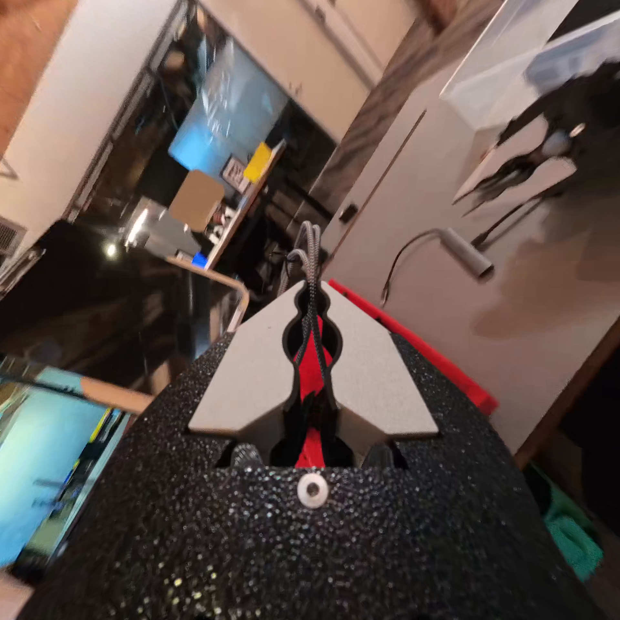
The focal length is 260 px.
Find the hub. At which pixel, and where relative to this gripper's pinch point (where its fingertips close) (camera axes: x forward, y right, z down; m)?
(466, 251), offset (0.231, 0.230, -0.070)

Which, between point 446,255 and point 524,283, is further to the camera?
point 446,255

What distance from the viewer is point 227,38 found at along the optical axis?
3.228 metres

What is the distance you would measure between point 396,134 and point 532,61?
511 mm

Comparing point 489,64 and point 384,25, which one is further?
point 384,25

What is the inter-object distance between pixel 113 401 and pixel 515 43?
984 millimetres

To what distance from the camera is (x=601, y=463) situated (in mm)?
317

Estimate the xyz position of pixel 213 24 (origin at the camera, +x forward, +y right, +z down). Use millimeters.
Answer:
(3143, -1165, -3451)

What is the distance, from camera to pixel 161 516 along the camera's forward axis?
0.046 meters

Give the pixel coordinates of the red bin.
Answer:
[416,338]

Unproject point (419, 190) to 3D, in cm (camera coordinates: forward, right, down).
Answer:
(56.2, 23.8, -25.9)

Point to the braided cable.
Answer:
(310, 255)

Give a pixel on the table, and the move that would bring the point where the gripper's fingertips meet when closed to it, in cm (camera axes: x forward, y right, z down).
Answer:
[436,188], offset (36.8, 25.3, -22.9)

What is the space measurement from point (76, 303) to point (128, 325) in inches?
4.23

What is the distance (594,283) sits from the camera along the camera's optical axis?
25.5 centimetres

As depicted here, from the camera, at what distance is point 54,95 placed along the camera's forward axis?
9.219 feet

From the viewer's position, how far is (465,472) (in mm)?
56

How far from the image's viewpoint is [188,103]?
3307mm

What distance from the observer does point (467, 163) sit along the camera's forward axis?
1.574 feet

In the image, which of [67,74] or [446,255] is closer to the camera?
[446,255]

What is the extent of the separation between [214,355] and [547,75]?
532mm
